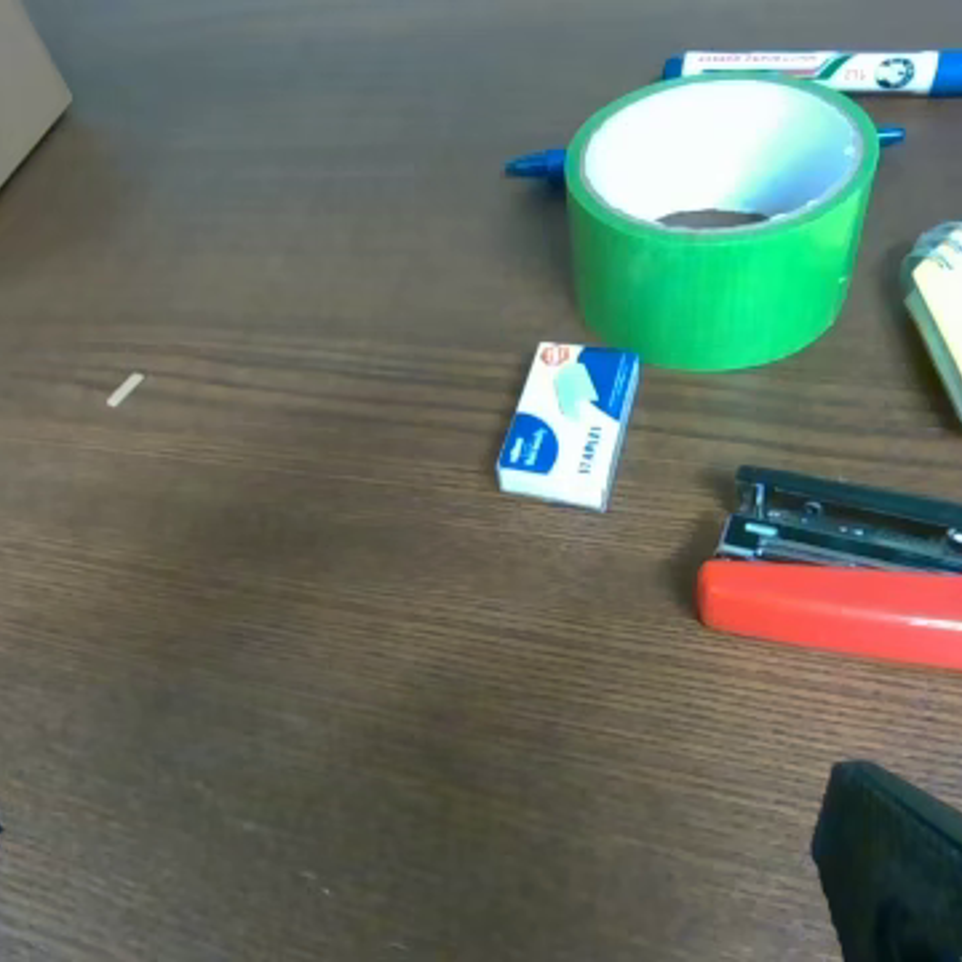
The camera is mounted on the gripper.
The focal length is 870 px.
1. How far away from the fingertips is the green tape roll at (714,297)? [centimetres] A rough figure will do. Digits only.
20
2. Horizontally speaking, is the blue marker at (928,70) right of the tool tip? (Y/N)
Y
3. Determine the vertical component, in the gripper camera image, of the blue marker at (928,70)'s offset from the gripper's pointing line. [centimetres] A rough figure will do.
up by 8
